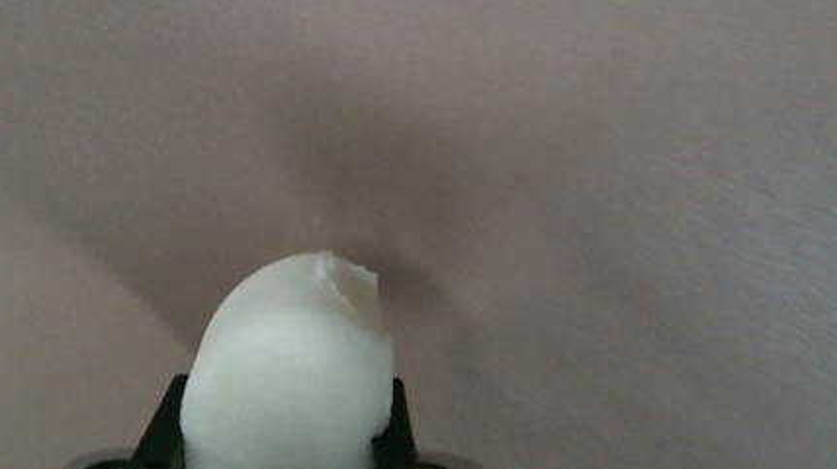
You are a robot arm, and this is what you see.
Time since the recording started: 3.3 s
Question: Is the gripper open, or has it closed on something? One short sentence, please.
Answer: It looks closed around a rounded white object.

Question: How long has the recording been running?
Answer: 3.3 seconds

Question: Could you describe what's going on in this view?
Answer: A smooth, rounded white object with a ragged, torn-looking bit at its tip sits between two black jaws at the bottom. Behind it is a plain brownish-grey surface with soft shadows and a paler sheen on the right.

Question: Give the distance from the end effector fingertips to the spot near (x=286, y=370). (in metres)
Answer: That's about 0.044 m.

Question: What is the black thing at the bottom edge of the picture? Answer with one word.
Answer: Gripper

